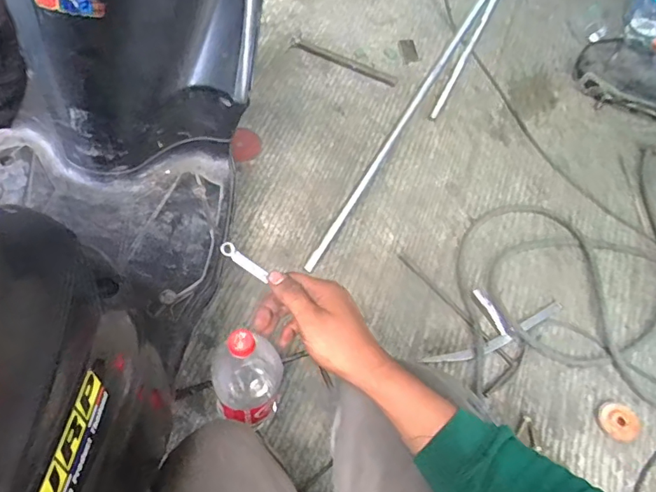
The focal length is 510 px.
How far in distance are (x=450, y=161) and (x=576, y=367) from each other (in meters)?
0.51

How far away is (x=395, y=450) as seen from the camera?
0.48 m

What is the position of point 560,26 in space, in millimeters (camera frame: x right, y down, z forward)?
(605, -578, 1532)

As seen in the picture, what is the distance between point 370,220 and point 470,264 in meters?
0.22

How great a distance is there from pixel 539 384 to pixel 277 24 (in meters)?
1.08

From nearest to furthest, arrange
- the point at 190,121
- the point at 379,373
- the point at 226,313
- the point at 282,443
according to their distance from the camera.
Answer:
the point at 379,373
the point at 190,121
the point at 282,443
the point at 226,313

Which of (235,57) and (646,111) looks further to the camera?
(646,111)

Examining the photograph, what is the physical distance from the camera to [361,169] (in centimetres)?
116.8

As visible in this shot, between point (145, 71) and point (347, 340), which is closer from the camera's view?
point (347, 340)

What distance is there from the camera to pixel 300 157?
1.18 metres

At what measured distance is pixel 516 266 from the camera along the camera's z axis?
110.4 cm

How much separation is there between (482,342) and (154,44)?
75.7cm

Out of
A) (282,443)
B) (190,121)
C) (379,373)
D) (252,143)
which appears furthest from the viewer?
(252,143)

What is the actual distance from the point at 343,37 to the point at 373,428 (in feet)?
3.83

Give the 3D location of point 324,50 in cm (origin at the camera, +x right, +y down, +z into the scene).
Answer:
(-2.0, -49.1, 134.7)

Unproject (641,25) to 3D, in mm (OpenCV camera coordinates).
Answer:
(787, -557, 1508)

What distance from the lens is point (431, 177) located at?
1.20 m

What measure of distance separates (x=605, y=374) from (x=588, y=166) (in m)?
0.50

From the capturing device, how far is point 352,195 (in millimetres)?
1105

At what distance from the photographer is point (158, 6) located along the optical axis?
0.62 metres

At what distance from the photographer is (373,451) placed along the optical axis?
0.50m

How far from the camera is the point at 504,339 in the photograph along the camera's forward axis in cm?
100.2

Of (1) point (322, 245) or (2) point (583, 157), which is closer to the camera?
(1) point (322, 245)
